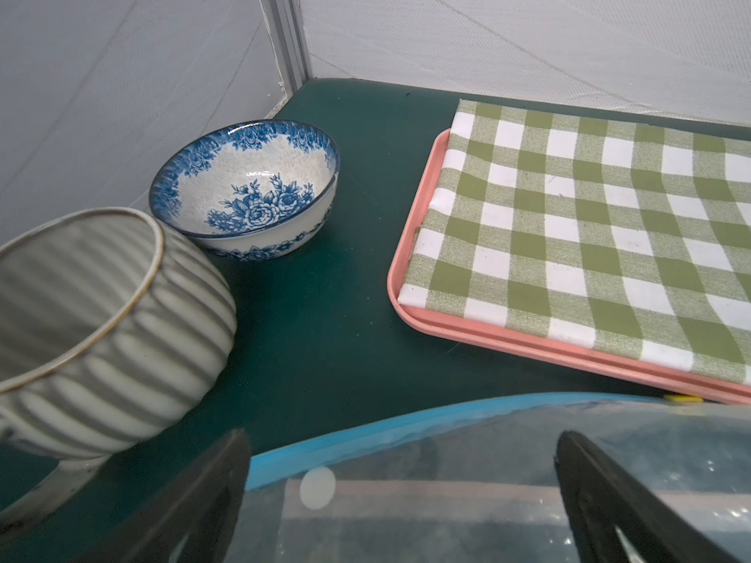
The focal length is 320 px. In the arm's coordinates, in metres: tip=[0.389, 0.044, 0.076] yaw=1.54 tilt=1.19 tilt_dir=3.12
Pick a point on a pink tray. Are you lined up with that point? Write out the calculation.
Pink tray: pixel (494, 336)
Spot straight below the gripper: (407, 488)
Error right in the picture ~ 0.048 m
Error up in the picture ~ 0.066 m
Picture right, in the arm's axes = (cos(yaw), sin(yaw)) = (cos(1.54), sin(1.54)) = (0.031, 1.000)
Picture up, in the arm's axes = (-sin(yaw), cos(yaw)) = (-1.000, 0.031)
Move = error right * picture right + error up * picture up = 0.048 * (0.031, 1.000) + 0.066 * (-1.000, 0.031) = (-0.065, 0.050) m
Goal = tip + move = (0.389, 0.044) + (-0.065, 0.050) = (0.324, 0.094) m
Length of the move = sqrt((-0.065)**2 + 0.050**2) = 0.082 m
Lined up (within 0.02 m)? 0.082 >= 0.02, so no
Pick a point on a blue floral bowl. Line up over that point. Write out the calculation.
Blue floral bowl: pixel (246, 190)
Spot straight below the gripper: (407, 488)
Error right in the picture ~ -0.126 m
Error up in the picture ~ 0.185 m
Picture right, in the arm's axes = (cos(yaw), sin(yaw)) = (cos(1.54), sin(1.54)) = (0.031, 1.000)
Picture up, in the arm's axes = (-sin(yaw), cos(yaw)) = (-1.000, 0.031)
Move = error right * picture right + error up * picture up = -0.126 * (0.031, 1.000) + 0.185 * (-1.000, 0.031) = (-0.189, -0.120) m
Goal = tip + move = (0.389, 0.044) + (-0.189, -0.120) = (0.200, -0.076) m
Length of the move = sqrt((-0.189)**2 + (-0.120)**2) = 0.224 m
Already lined up (within 0.02 m)? 0.224 >= 0.02, so no
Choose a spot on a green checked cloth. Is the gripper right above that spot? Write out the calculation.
Green checked cloth: pixel (641, 234)
Spot straight below the gripper: (407, 488)
Error right in the picture ~ 0.163 m
Error up in the picture ~ 0.136 m
Picture right, in the arm's axes = (cos(yaw), sin(yaw)) = (cos(1.54), sin(1.54)) = (0.031, 1.000)
Picture up, in the arm's axes = (-sin(yaw), cos(yaw)) = (-1.000, 0.031)
Move = error right * picture right + error up * picture up = 0.163 * (0.031, 1.000) + 0.136 * (-1.000, 0.031) = (-0.131, 0.167) m
Goal = tip + move = (0.389, 0.044) + (-0.131, 0.167) = (0.258, 0.211) m
Length of the move = sqrt((-0.131)**2 + 0.167**2) = 0.212 m
Lined up (within 0.02 m)? 0.212 >= 0.02, so no
